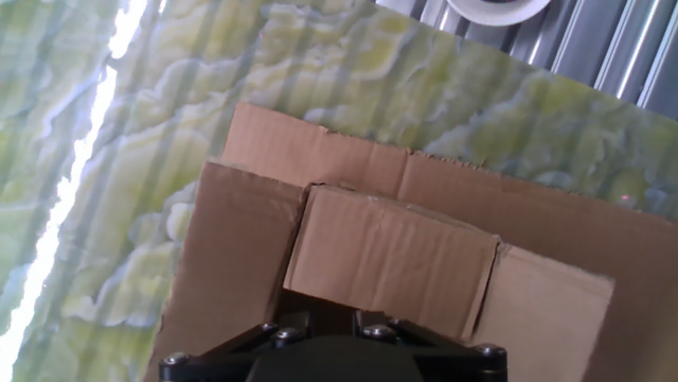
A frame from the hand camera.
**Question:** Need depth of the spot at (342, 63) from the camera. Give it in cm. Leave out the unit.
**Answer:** 39.7

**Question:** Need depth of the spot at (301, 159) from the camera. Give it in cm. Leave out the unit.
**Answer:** 39.2

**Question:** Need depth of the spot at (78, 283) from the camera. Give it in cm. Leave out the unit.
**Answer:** 40.7

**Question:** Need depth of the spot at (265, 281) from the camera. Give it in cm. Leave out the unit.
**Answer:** 21.9

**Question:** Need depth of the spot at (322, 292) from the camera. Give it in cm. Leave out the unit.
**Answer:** 22.8

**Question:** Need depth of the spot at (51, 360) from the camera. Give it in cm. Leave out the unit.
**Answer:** 41.0

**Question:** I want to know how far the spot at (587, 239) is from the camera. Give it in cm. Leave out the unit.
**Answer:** 39.8

